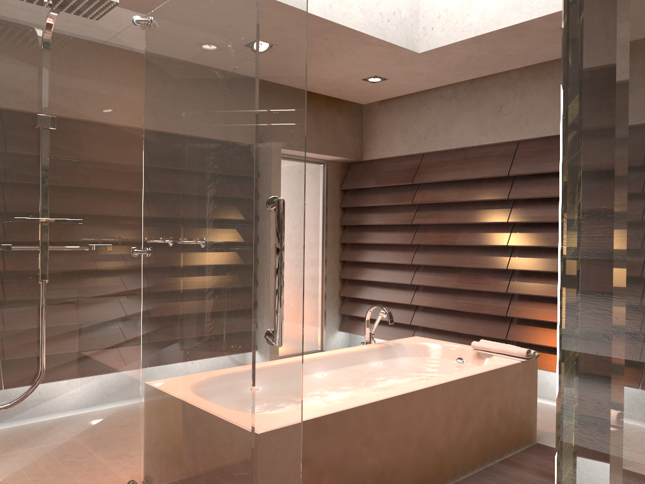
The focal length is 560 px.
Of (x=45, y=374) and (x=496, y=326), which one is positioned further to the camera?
(x=496, y=326)

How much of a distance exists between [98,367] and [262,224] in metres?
0.56

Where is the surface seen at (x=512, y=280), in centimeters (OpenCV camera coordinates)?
(154, 31, 453)

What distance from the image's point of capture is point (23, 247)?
4.51 ft

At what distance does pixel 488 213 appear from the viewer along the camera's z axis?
4.68m

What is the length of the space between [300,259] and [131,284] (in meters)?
0.46

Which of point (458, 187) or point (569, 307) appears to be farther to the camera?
point (458, 187)

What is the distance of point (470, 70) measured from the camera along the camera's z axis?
4.33m

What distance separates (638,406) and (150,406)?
1.45 meters

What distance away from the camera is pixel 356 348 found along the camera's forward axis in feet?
11.4

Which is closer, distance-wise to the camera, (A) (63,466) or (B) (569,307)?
(B) (569,307)

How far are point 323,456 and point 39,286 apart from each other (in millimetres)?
1268

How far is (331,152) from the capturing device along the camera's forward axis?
18.2ft

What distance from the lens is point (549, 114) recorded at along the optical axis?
433 centimetres

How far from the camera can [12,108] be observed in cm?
136

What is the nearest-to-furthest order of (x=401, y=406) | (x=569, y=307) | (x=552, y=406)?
(x=569, y=307) → (x=401, y=406) → (x=552, y=406)

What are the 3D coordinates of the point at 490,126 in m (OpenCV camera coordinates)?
(1.42, -0.97, 4.71)

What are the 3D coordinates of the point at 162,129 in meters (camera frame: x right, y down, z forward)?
(-0.42, -0.30, 1.47)

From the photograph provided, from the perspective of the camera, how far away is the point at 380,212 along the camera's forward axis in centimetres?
562

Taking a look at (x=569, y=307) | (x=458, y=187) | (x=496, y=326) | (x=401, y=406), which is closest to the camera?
(x=569, y=307)

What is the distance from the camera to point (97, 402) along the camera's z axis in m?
1.43

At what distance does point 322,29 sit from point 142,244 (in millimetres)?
2519

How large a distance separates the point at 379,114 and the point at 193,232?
4.45 metres
